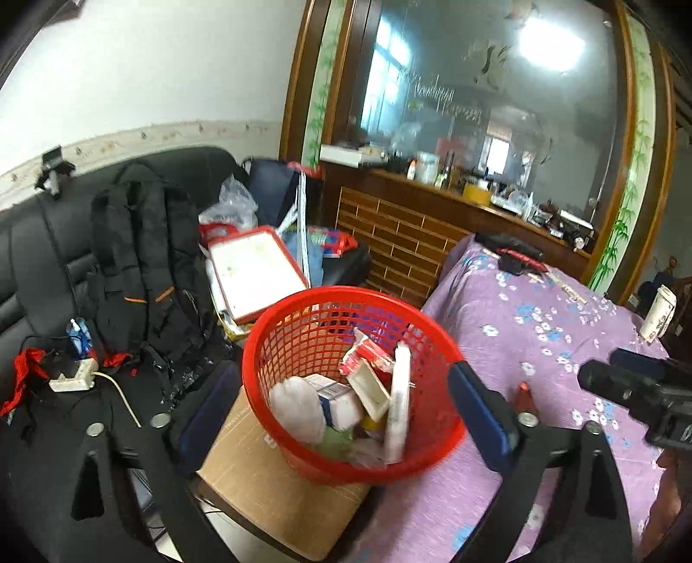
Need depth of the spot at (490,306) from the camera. about 39.3 centimeters
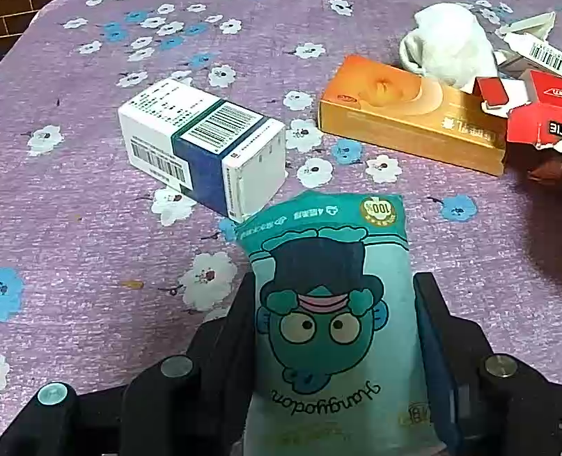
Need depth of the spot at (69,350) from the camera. about 14.7 centimeters
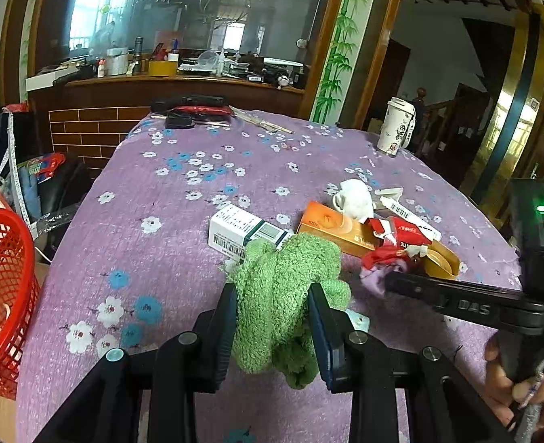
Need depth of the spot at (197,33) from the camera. about 74.6 centimeters
